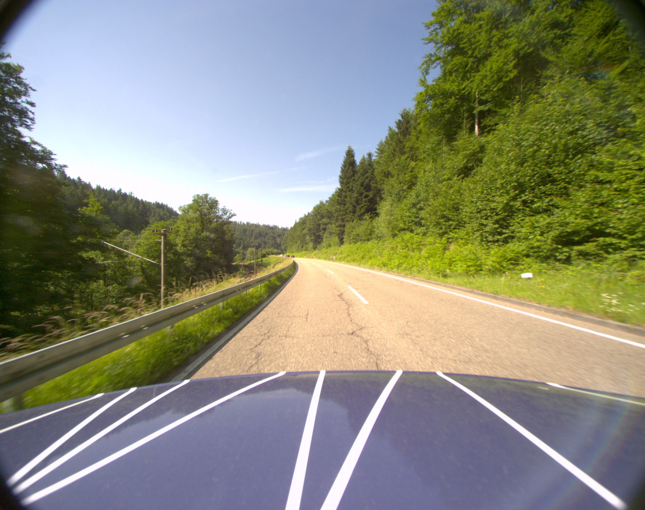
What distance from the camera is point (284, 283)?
1405cm

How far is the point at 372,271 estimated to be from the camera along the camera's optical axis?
20.8 metres

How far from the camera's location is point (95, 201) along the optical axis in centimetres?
3201

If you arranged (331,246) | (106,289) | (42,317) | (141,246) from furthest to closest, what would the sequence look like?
(331,246) > (141,246) > (106,289) > (42,317)

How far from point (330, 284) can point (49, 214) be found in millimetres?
27268

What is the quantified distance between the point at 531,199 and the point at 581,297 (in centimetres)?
647

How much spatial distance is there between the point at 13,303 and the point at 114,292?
1142cm

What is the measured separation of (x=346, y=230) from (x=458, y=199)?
103 feet

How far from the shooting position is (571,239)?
8.12 metres

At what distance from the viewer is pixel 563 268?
8.27 m

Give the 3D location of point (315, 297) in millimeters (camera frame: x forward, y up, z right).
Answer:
(8977, -1596, -324)

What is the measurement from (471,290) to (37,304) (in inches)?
1180

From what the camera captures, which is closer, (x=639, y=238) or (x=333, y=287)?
(x=639, y=238)

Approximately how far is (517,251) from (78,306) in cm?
4371

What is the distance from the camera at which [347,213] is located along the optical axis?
52.7m

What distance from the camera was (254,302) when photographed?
8.20 m

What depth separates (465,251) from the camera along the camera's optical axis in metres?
13.3

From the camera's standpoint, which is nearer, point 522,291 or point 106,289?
point 522,291

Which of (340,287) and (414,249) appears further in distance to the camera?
(414,249)

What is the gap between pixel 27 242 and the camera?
1772cm

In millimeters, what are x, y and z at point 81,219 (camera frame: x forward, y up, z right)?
(23343, 3901, -24938)

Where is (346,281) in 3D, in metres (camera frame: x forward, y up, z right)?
(14.04, -1.48, 1.38)

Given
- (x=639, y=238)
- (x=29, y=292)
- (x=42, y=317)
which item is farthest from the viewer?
(x=42, y=317)
